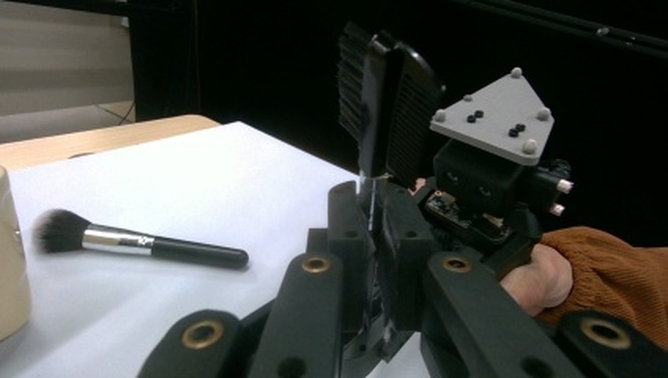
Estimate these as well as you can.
Which has more distance from the camera: the spot at pixel (x=295, y=122) or the spot at pixel (x=334, y=274)?
the spot at pixel (x=295, y=122)
What distance separates the spot at pixel (x=148, y=49) from the camera?
roughly 117.2 cm
How far does the spot at pixel (x=590, y=38) lie from the point of view of this shot?
roughly 80.4 cm
I'd like the distance from the camera to the spot at pixel (x=268, y=183).
roughly 44.9 cm
Which of these two is further from the camera: the spot at pixel (x=295, y=240), the spot at pixel (x=254, y=155)?
the spot at pixel (x=254, y=155)
